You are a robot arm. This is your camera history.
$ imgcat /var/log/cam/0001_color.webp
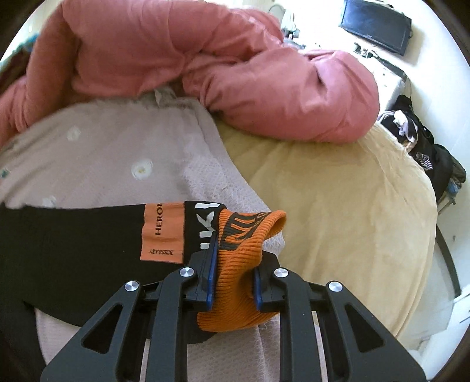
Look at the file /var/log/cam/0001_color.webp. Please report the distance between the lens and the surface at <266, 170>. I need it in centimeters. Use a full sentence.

The depth of the surface at <266, 170> is 26.8 cm.

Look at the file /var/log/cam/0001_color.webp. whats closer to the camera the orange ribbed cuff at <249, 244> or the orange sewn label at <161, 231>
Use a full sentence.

Depth-wise, of the orange ribbed cuff at <249, 244> and the orange sewn label at <161, 231>, the nearer is the orange ribbed cuff.

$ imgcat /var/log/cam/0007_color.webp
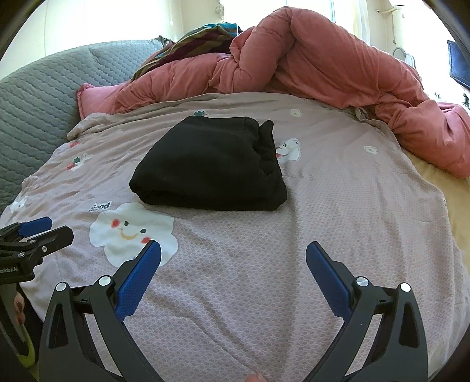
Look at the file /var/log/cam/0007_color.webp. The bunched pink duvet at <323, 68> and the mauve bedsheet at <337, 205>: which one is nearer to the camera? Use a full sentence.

In the depth comparison of the bunched pink duvet at <323, 68> and the mauve bedsheet at <337, 205>, the closer one is the mauve bedsheet.

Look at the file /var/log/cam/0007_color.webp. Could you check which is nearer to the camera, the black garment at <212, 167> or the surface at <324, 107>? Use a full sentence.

Between the black garment at <212, 167> and the surface at <324, 107>, the one that comes first in depth is the black garment at <212, 167>.

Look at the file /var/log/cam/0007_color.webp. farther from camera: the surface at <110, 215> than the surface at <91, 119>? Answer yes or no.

No.

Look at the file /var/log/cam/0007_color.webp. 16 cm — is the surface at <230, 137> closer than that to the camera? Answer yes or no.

No.

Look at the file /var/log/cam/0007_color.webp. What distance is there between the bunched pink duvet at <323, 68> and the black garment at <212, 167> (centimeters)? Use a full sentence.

Going straight from the bunched pink duvet at <323, 68> to the black garment at <212, 167> covers 48.7 cm.

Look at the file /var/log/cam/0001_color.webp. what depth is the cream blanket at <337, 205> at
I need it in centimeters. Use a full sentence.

The cream blanket at <337, 205> has a depth from the camera of 24.3 cm.

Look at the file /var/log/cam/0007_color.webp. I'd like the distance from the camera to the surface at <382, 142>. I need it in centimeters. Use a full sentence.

From where the picture was taken, the surface at <382, 142> is about 32.2 cm away.

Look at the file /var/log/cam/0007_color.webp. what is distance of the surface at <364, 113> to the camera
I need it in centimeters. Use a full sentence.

As far as I can tell, the surface at <364, 113> is 41.4 cm from the camera.

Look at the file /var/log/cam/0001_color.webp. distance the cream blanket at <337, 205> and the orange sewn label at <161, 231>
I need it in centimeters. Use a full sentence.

A straight line from the cream blanket at <337, 205> to the orange sewn label at <161, 231> would be 24.3 cm long.

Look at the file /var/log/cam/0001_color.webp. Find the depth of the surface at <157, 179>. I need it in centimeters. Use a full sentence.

As far as I can tell, the surface at <157, 179> is 22.1 cm from the camera.

